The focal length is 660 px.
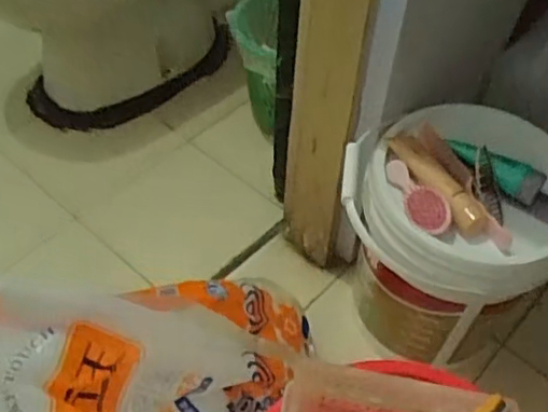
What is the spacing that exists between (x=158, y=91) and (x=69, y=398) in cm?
101.7

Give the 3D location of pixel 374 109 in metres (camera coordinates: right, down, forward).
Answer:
(0.184, -0.177, 1.206)

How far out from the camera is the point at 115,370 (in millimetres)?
824

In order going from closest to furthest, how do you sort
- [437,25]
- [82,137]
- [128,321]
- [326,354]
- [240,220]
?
[128,321], [437,25], [326,354], [240,220], [82,137]

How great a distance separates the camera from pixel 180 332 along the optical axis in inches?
34.16

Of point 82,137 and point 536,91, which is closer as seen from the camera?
point 536,91

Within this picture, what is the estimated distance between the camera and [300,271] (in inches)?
50.93

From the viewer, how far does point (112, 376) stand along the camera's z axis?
2.705 ft

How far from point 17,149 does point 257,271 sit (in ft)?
2.35

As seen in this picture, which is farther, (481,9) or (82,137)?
(82,137)

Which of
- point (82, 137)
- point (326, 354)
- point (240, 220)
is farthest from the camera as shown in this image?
point (82, 137)

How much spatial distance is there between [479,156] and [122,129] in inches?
36.82

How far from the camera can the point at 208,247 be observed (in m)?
1.40

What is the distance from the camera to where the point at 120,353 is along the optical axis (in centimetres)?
82.3

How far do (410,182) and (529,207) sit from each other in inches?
6.45

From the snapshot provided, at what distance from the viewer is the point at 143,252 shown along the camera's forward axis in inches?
54.69

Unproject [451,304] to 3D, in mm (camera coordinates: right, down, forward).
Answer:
(254, 141, 934)

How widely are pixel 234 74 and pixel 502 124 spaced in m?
0.91

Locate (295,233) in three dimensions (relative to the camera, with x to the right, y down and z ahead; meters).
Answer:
(0.042, 0.053, 1.271)

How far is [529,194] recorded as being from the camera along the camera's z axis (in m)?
0.89

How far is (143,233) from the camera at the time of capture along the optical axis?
1384mm

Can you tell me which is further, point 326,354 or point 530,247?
point 326,354

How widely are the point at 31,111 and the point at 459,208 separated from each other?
107.9cm
